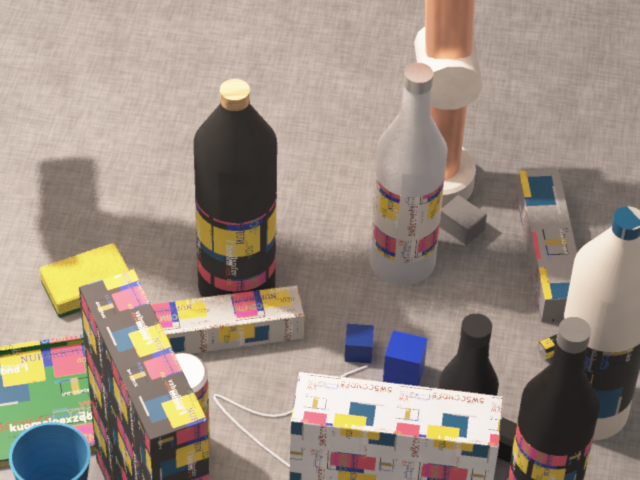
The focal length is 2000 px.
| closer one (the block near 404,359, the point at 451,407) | The point at 451,407 |
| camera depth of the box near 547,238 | 228 cm |
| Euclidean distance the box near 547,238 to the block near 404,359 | 25 cm |
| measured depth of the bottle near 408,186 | 215 cm |
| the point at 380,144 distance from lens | 215 cm |
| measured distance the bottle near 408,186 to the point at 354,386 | 39 cm |
